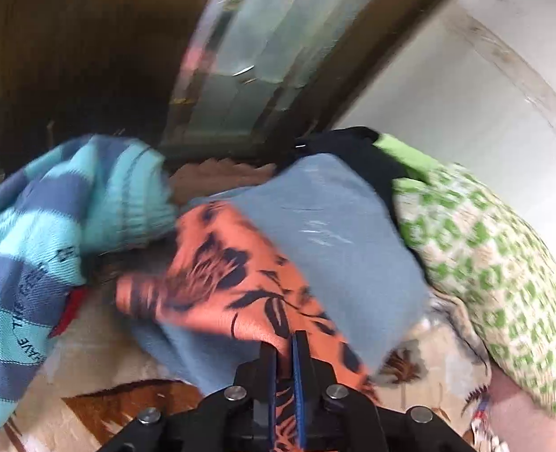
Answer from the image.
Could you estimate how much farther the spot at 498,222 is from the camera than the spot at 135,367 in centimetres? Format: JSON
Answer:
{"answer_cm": 15.9}
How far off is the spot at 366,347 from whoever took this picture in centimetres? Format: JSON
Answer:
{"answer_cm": 22.1}
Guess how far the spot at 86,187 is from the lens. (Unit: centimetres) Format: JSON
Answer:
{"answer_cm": 14.8}
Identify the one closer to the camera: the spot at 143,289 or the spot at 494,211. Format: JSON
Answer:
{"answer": "spot at 143,289"}
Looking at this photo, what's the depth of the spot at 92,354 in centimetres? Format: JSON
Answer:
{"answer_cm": 15.0}
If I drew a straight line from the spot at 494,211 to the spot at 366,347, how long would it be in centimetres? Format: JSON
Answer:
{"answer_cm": 30.2}
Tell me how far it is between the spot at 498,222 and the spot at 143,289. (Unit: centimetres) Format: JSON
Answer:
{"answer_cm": 45.1}
